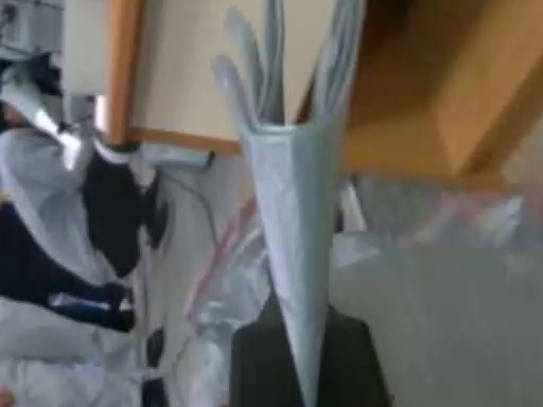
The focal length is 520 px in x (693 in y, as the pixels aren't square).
In camera coordinates, the spot at pixel [32, 312] has a depth of 2.21 metres.
In camera coordinates, the spot at pixel [76, 226] has a depth of 2.33 metres.
In camera coordinates, the spot at pixel [302, 27] has a depth of 0.43 metres.
In camera coordinates, the spot at pixel [105, 305] has a depth of 2.64 metres.
In camera coordinates, the spot at pixel [80, 225] has a depth of 2.35 metres.
